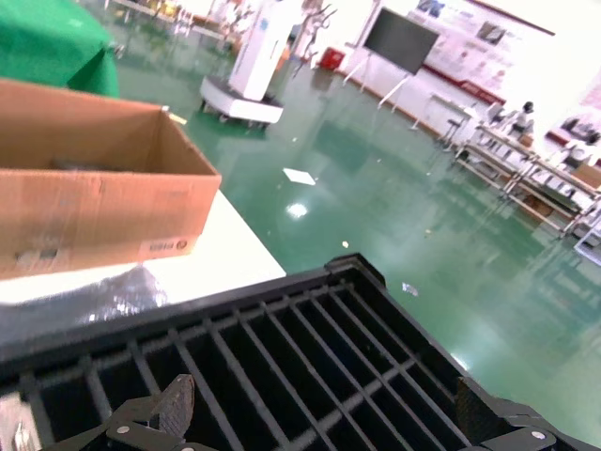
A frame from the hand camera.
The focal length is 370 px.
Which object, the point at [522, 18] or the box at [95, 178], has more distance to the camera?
point at [522, 18]

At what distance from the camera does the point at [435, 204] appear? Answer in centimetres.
401.3

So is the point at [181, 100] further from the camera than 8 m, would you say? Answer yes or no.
No

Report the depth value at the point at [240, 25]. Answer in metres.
5.457

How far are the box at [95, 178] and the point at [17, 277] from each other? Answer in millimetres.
173

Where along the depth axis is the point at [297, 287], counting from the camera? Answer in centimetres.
48.5

